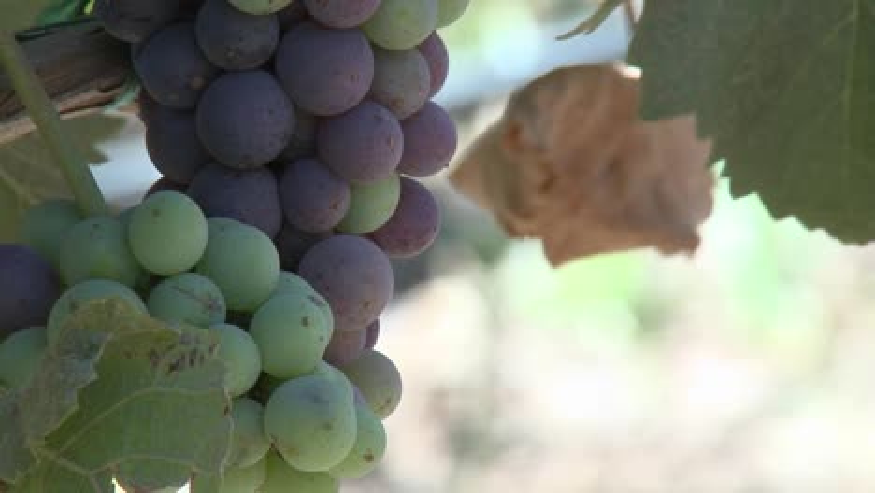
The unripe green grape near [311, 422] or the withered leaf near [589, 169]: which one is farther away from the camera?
Looking at the unripe green grape near [311, 422] and the withered leaf near [589, 169], the one further back is the withered leaf.

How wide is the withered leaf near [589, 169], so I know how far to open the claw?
From the image, the width of the withered leaf near [589, 169] is estimated at 4.0cm.

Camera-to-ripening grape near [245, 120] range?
Seen from the camera, the ripening grape near [245, 120] lies at a depth of 39.4cm.

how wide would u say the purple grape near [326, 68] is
Side to side, the width of the purple grape near [326, 68] is about 1.4cm.

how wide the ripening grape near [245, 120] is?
Edge to edge, the ripening grape near [245, 120] spans 1.4cm.

